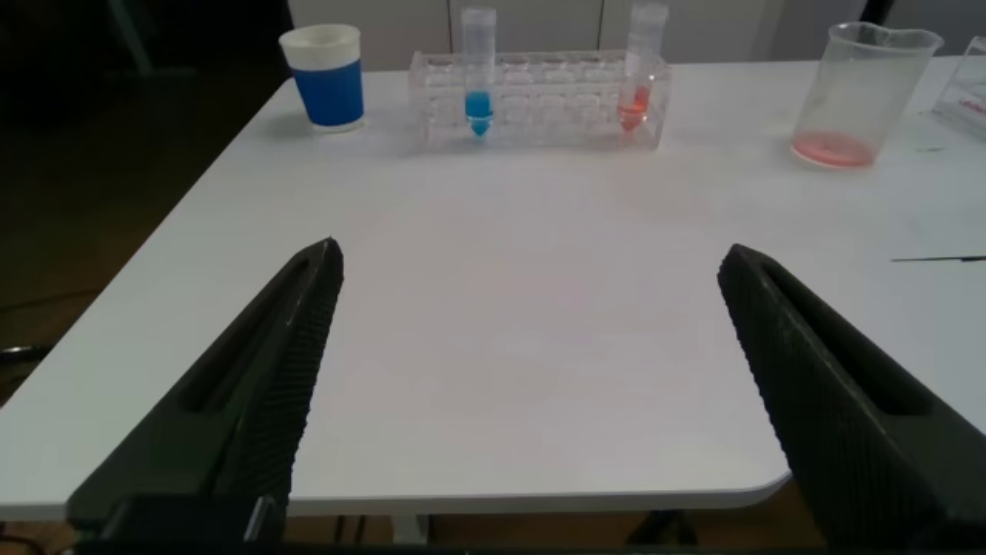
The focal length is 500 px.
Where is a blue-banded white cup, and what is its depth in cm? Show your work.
Location: (319, 47)
Edges: (296, 80), (361, 77)
Size in the image = √((361 − 296)² + (80 − 77)²) = 65 px
Actual size ≈ 6.3 cm
Depth = focal length × actual size ÷ size in the image = 500 × 6.3 ÷ 65 = 48.5 cm
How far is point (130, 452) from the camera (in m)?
0.07
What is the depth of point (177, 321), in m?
0.32
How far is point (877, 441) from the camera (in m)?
0.07
